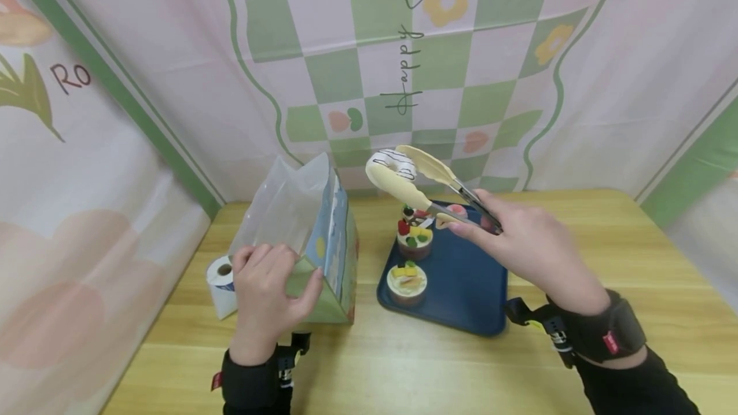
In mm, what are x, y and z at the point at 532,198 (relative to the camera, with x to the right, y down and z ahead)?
(379, -23, 662)

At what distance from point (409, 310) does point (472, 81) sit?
0.45 meters

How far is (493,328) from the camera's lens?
46.0 cm

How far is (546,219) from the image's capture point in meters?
0.30

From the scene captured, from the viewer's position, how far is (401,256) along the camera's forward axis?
1.903ft

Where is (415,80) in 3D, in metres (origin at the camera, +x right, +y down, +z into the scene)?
(0.077, -0.234, 0.463)

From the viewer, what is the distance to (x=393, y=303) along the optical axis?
512 mm

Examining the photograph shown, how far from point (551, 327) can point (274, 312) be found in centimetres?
28.1

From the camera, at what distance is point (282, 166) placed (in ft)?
1.48

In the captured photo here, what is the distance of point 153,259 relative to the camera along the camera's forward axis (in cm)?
49.2

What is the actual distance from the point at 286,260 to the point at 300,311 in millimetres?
66

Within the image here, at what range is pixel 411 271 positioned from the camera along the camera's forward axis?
1.562 ft

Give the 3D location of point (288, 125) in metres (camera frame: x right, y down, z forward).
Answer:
(-0.159, -0.180, 0.536)

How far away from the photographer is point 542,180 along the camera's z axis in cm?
65.1

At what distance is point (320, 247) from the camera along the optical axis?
0.34 meters

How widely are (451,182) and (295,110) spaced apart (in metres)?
0.32

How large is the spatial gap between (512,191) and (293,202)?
0.51 metres

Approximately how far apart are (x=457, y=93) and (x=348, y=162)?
0.26 metres
